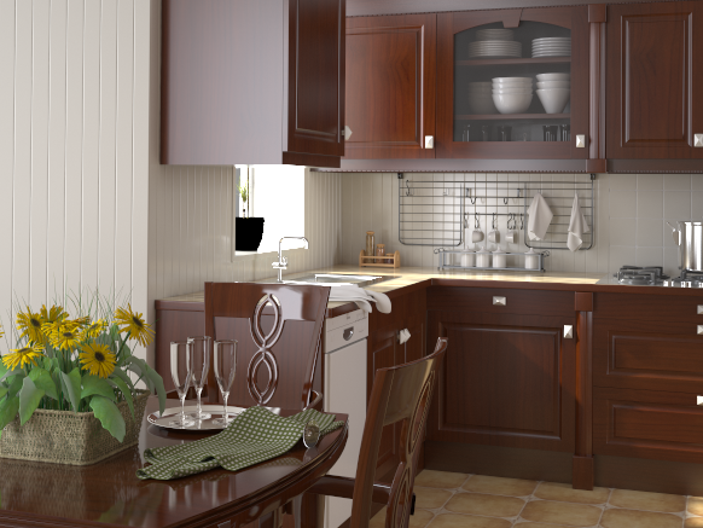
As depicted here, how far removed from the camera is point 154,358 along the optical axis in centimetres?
352

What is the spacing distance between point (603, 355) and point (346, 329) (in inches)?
50.4

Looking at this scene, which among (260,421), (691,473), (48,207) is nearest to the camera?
(260,421)

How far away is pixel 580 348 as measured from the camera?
169 inches

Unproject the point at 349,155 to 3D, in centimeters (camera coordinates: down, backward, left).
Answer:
(-48, -471, 1)

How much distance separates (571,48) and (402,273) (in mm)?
1192

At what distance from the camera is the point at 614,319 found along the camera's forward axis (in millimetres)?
4268

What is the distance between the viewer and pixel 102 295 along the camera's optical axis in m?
3.42

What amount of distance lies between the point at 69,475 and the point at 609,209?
11.9 feet

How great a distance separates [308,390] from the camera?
2646 mm

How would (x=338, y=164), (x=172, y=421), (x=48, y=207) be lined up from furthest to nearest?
(x=338, y=164), (x=48, y=207), (x=172, y=421)

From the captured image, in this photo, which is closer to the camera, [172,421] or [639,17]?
[172,421]

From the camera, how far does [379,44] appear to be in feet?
15.2

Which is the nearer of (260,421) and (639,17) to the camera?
(260,421)

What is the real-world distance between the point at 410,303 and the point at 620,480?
108 cm

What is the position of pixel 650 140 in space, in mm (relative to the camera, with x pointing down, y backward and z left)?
(-497, -4291, -1204)

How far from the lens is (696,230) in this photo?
433 centimetres

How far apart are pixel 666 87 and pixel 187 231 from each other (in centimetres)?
200

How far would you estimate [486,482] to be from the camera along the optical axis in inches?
173

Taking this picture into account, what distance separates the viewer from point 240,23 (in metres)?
3.37

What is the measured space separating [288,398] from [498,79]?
5.95ft

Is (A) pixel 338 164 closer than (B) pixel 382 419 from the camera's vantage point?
No

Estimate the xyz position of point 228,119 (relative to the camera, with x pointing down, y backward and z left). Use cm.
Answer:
(-47, -341, 39)
